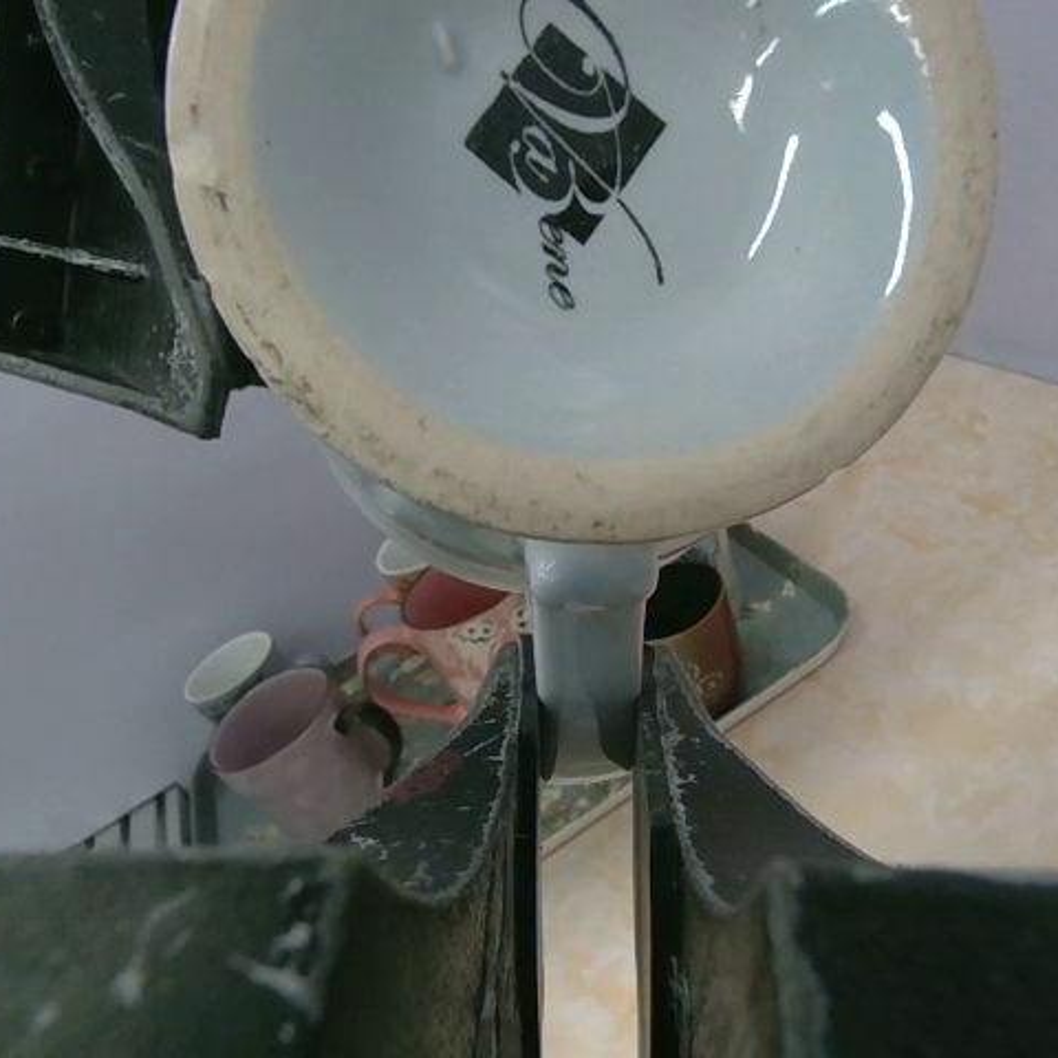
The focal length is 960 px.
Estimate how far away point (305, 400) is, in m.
0.08
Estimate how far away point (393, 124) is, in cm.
8.7
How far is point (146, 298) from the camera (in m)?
0.16
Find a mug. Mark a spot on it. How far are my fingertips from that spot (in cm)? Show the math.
Where the fingertips would meet: at (601, 667), depth: about 14.9 cm
Mug: at (305, 750), depth: about 57.2 cm
Forward = object depth - fingertip depth = 57.2 - 14.9 = 42.3 cm
Right of the fingertips: about -18.9 cm
Down from the fingertips: about 10.9 cm
Straight-line distance = sqrt(forward^2 + right^2 + down^2) = sqrt(42.3^2 + (-18.9)^2 + 10.9^2) = 47.6 cm
